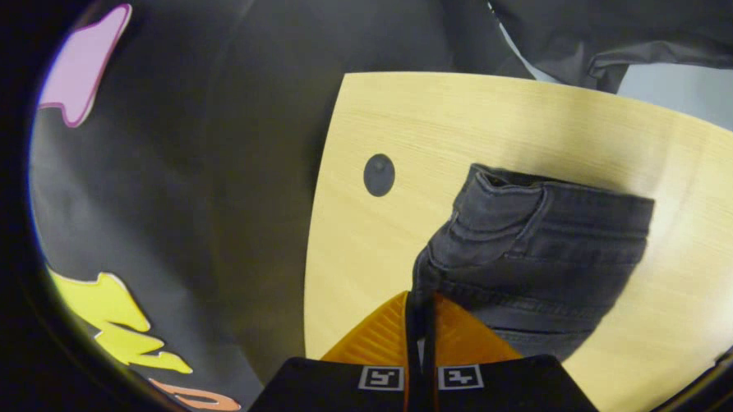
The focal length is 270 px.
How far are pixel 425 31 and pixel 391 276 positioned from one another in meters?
0.45

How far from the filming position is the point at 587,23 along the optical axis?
343mm

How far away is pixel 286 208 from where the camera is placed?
39.0 centimetres

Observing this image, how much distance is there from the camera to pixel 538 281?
0.16 meters

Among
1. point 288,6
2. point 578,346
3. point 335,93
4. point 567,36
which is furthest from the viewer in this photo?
point 567,36

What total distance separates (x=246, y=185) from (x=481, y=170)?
288 millimetres

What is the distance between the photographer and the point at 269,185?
0.36 m

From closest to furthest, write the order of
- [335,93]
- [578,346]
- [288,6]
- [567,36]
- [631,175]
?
1. [631,175]
2. [578,346]
3. [288,6]
4. [335,93]
5. [567,36]

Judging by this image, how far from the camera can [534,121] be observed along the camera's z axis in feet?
0.58

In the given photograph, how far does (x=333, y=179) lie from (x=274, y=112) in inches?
6.05

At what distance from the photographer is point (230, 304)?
1.204 ft

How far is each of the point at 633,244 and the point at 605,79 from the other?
895 mm

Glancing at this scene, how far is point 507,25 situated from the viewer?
0.48m

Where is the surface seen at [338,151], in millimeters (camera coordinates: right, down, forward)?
(-46, -95, 401)

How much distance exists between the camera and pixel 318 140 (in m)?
0.38

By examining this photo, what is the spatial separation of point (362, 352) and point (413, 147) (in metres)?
0.25

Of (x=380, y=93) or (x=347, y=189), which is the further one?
(x=347, y=189)

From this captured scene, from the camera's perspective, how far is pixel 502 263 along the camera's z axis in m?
0.17

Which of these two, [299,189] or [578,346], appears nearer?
[578,346]

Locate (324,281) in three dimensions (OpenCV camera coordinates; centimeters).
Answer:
(-8.4, 16.3, 48.1)

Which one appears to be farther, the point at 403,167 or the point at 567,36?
the point at 567,36

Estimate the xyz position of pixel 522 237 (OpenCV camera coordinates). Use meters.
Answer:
(0.113, 0.029, 0.168)

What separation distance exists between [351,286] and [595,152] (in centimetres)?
38.8
